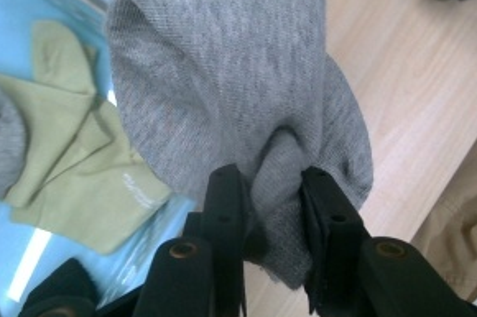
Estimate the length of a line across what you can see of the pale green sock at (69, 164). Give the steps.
Physical size ≈ 11.8 cm
Endpoints: (25, 81), (114, 249)
Size in the image = √((114 − 25)² + (249 − 81)²) = 190 px
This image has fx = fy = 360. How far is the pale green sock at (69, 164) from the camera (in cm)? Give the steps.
Distance from the camera = focal length × physical size / size in the image = 360 × 11.8 / 190 = 22.4 cm
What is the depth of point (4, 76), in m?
0.213
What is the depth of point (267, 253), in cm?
9.2
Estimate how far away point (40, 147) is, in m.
0.219
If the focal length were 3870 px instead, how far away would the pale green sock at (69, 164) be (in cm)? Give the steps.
Distance from the camera = focal length × physical size / size in the image = 3870 × 11.8 / 190 = 240.3 cm
